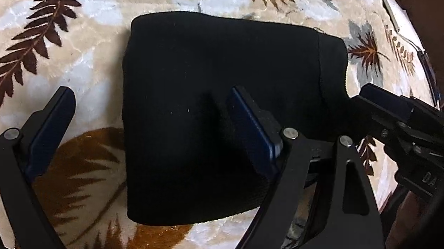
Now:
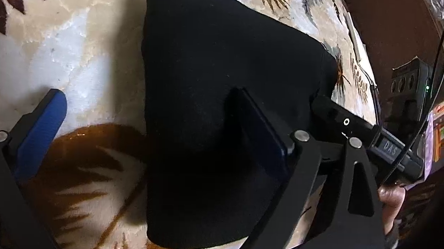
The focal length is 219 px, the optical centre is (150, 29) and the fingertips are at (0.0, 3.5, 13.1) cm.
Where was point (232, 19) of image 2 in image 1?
[197, 33]
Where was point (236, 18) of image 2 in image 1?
[204, 30]
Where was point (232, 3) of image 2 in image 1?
[200, 17]
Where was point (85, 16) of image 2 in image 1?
[91, 53]
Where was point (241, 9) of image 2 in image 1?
[210, 20]
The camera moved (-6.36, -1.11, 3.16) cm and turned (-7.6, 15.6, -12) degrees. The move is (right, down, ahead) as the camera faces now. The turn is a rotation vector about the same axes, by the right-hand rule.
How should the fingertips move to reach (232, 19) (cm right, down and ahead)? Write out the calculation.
Same point in image 1: (197, 33)
Lens distortion: small
Without the rotation = (197, 33) rotated by (7.6, -15.6, 12) degrees = (138, 7)
Parallax in x = 138 − 232 = -94 px
Pixels from centre = 138 − 150 = -12 px
Depth = (focal length × move right − pixels from centre × move ahead) / parallax = (219 × (-6.36) − (-12) × 3.16) / (-94) = (-1392.84 − (-37.92)) / (-94) = -1354.92 / (-94) = 14.4 cm
Right of the camera ≈ 5.7 cm
Down from the camera ≈ -0.7 cm
Offset = (right, down, depth) − fingertips = (5.7, -0.7, 14.4) − (0.0, 3.5, 13.1) = (5.7, -4.2, 1.3) cm
Would closing now pinch that exact spot? no
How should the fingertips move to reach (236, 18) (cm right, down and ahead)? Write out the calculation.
Same point in image 1: (204, 30)
Lens distortion: small
Without the rotation = (204, 30) rotated by (7.6, -15.6, 12) degrees = (145, 6)
Parallax in x = 145 − 236 = -91 px
Pixels from centre = 145 − 150 = -5 px
Depth = (focal length × move right − pixels from centre × move ahead) / parallax = (219 × (-6.36) − (-5) × 3.16) / (-91) = (-1392.84 − (-15.8)) / (-91) = -1377.04 / (-91) = 15.1 cm
Right of the camera ≈ 6.3 cm
Down from the camera ≈ -0.8 cm
Offset = (right, down, depth) − fingertips = (6.3, -0.8, 15.1) − (0.0, 3.5, 13.1) = (6.3, -4.3, 2.0) cm
Would closing now pinch that exact spot? no
